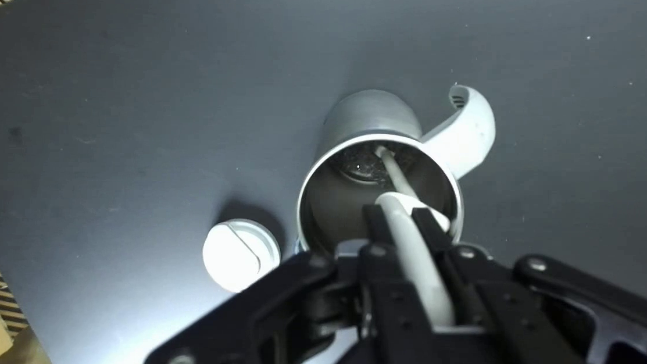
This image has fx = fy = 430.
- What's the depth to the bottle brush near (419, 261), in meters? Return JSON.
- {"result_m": 0.130}
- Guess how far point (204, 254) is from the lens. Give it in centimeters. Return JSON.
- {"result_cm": 47.8}
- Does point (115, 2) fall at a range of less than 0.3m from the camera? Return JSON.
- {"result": false}
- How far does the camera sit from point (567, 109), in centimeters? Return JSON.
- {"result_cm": 41.2}
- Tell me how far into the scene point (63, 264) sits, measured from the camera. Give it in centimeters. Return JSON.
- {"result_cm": 51.6}
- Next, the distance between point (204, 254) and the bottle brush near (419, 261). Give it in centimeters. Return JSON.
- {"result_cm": 38.9}
